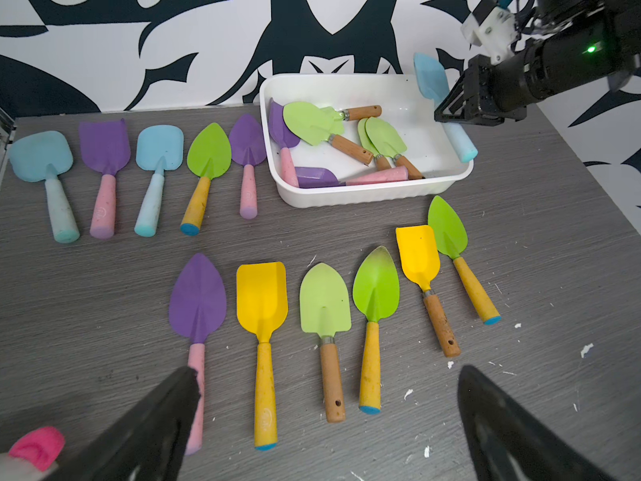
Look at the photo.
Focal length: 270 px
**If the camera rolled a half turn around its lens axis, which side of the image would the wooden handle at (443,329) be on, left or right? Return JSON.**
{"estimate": "left"}

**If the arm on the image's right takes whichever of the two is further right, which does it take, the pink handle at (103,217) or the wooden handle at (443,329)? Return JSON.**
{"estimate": "the wooden handle"}

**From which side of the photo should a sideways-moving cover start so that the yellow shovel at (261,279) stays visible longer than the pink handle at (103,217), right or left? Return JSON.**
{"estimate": "left"}

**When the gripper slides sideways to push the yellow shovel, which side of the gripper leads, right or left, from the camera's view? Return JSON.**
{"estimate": "left"}

